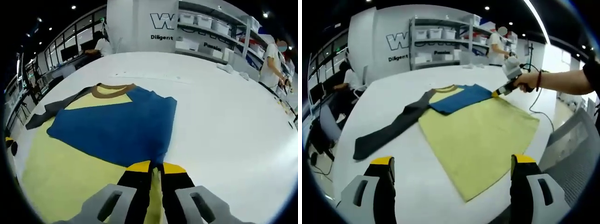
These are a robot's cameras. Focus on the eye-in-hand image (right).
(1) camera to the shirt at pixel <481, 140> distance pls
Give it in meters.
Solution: Around 0.223 m.
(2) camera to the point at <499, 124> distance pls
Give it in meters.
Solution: Around 0.269 m.
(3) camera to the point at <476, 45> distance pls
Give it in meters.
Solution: Around 2.856 m.
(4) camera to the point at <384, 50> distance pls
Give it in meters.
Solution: Around 1.657 m.
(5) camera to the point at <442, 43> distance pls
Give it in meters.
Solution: Around 2.404 m.
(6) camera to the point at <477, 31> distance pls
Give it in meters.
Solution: Around 2.411 m.
